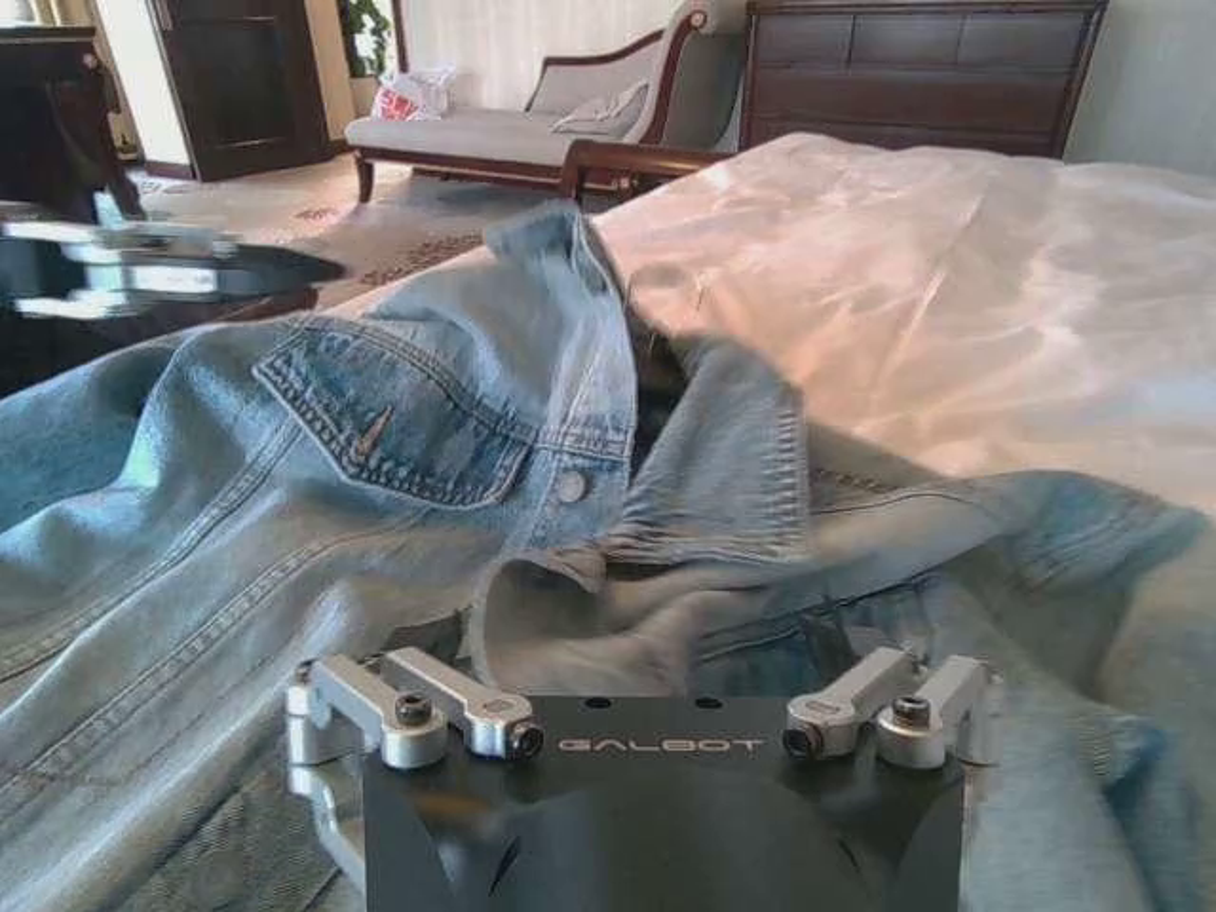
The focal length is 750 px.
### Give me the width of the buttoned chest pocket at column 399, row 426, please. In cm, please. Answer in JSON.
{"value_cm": 8.3}

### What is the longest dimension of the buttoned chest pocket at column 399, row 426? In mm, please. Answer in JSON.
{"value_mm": 141}

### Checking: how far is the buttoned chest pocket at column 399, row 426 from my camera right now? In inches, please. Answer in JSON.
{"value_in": 15.9}

